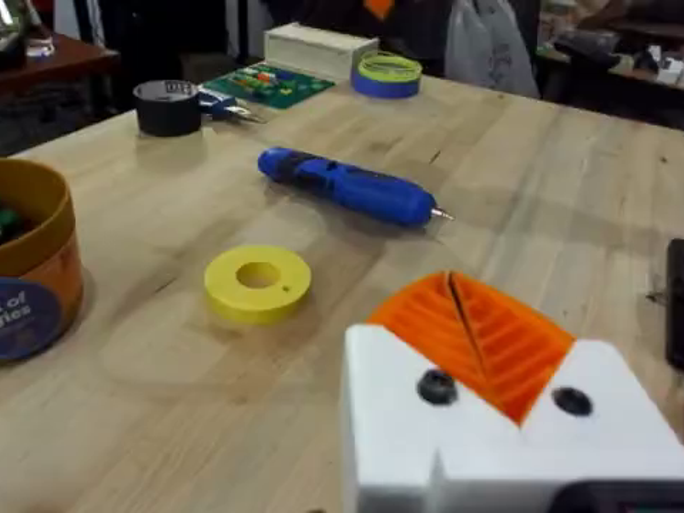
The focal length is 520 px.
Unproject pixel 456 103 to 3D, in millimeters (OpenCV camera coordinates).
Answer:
(189, -254, 871)

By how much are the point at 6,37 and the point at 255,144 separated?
2.990 ft

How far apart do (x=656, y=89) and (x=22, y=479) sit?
194.4cm

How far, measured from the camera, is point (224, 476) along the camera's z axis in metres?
0.299

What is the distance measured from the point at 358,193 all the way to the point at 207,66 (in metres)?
1.801

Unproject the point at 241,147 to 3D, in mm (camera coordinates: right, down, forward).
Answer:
(-131, -141, 670)

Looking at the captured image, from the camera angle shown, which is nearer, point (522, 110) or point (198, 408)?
point (198, 408)

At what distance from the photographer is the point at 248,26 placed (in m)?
2.359

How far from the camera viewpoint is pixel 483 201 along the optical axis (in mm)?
597

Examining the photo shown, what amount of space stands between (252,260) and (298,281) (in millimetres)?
49

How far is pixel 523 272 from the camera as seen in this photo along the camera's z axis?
0.490 metres

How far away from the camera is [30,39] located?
4.310ft

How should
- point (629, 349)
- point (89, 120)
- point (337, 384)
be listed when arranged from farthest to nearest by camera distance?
point (89, 120) > point (629, 349) > point (337, 384)

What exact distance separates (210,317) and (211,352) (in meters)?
0.039

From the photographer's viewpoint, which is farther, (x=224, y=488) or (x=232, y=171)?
(x=232, y=171)

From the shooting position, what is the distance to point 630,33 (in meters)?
1.807

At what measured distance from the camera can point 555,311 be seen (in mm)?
446

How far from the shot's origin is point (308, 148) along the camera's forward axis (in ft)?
2.232

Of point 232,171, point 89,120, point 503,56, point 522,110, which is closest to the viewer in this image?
point 232,171

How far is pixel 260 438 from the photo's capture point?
0.322 metres

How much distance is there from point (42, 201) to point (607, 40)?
71.37 inches

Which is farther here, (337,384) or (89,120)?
(89,120)

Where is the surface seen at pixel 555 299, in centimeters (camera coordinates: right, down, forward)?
(18.5, 3.8, 46.0)
